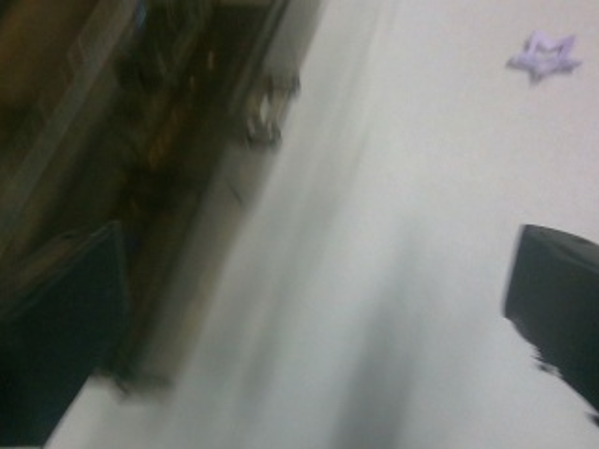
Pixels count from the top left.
[request] What depth would a depth sensor at the camera report for the surface at [135, 431]?
[1] 854 mm
[2] 388 mm
[3] 177 mm
[4] 80 mm
[reply] 3
[request] Please tell me whether the surface at [274, 178] or the surface at [277, 348] is farther from the camera.
[1] the surface at [277, 348]
[2] the surface at [274, 178]
[reply] 2
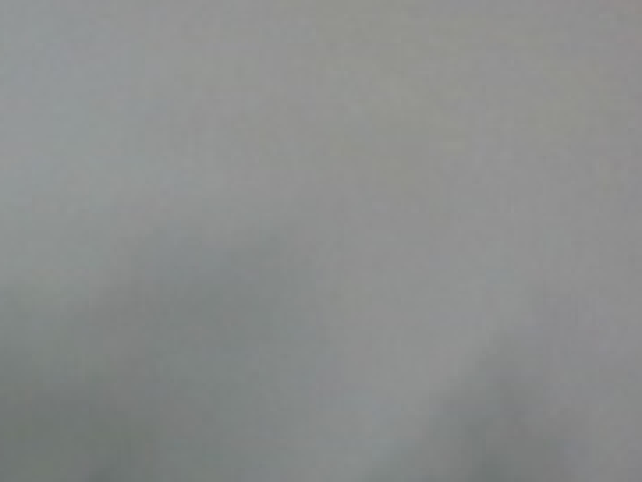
[request] What depth would a depth sensor at the camera report for the surface at [292, 122]?
[1] 169 mm
[2] 79 mm
[3] 361 mm
[reply] 1
[request] Please tell me whether the surface at [313, 256] or the surface at [480, 104] is farther from the camera.
[1] the surface at [313, 256]
[2] the surface at [480, 104]
[reply] 2
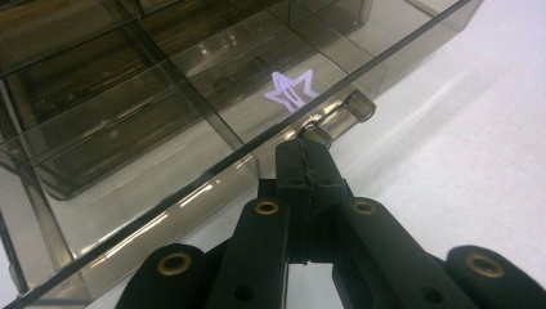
[request] What depth would a depth sensor at the camera report for the surface at [146, 44]?
[1] 209 mm
[2] 104 mm
[reply] 1
[request] Please tell me whether the surface at [483, 211] or the surface at [44, 92] is farther from the camera.
[1] the surface at [44, 92]
[2] the surface at [483, 211]
[reply] 1
